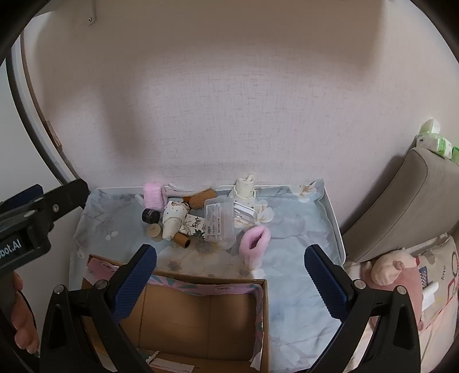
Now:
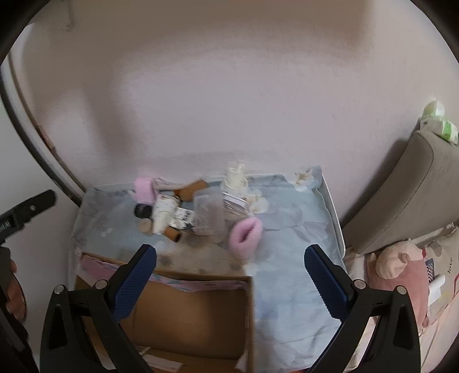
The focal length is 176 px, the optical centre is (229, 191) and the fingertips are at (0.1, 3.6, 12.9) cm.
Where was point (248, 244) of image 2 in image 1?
[257, 251]
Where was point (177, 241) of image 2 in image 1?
[186, 247]
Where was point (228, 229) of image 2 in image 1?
[236, 237]
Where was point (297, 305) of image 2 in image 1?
[302, 308]
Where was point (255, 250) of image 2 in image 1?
[263, 257]
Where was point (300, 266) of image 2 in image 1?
[303, 271]
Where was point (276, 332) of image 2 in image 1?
[282, 333]
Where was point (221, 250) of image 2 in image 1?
[230, 256]
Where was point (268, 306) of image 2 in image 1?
[275, 309]
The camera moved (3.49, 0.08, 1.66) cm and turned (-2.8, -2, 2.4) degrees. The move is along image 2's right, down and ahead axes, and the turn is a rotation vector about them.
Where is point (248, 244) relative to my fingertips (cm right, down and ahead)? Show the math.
In image 1: (257, 251)
Lens distortion: small
Corrected for the turn = (257, 251) rotated by (2.8, 2, -2.4) degrees = (265, 241)
Shift in x = 265 - 248 = 17 px
Pixels from centre = 265 - 229 = 36 px
Depth = (focal length * move right - pixels from centre * move ahead) / shift = (176 * 3.49 - 36 * 1.66) / 17 = (614.24 - 59.76) / 17 = 554.48 / 17 = 32.6 cm
Right of the camera: about 3.7 cm
Down from the camera: about 10.2 cm
Offset = (right, down, depth) - fingertips = (3.7, 10.2, 32.6) - (0.1, 3.6, 12.9) = (3.6, 6.6, 19.7) cm
Would the fingertips close on that exact spot? no
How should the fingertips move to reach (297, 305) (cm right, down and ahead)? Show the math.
In image 1: (302, 308)
Lens distortion: too large to triangulate
Estimated depth: about 25.1 cm
Right of the camera: about 12.3 cm
Down from the camera: about 20.5 cm
Offset = (right, down, depth) - fingertips = (12.3, 20.5, 25.1) - (0.1, 3.6, 12.9) = (12.2, 16.9, 12.2) cm
Would the fingertips close on that exact spot? no
